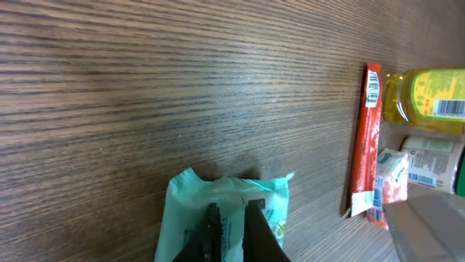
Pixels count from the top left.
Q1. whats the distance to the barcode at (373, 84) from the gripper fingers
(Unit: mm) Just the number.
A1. 189

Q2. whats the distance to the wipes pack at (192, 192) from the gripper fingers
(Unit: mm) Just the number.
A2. 19

